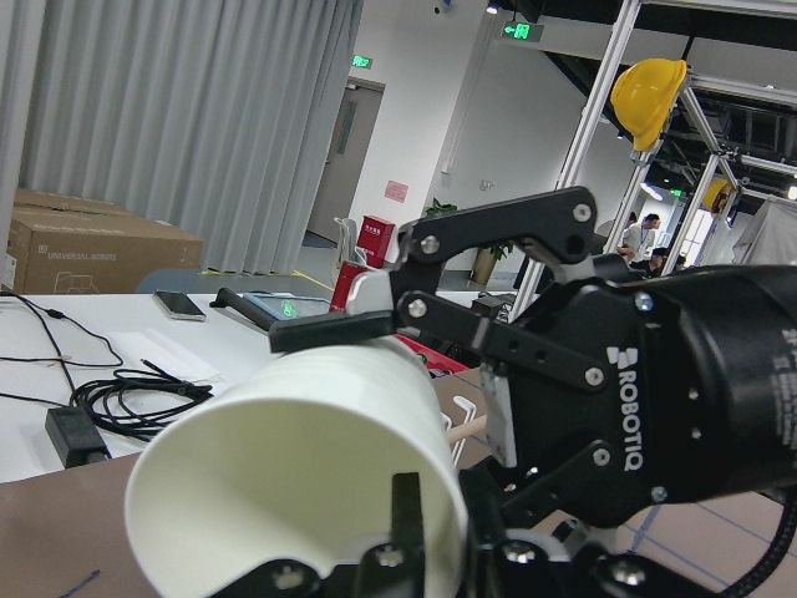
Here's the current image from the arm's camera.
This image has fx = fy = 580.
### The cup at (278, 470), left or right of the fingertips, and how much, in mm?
52 mm left

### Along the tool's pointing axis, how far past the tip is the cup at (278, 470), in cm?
approx. 2.5 cm

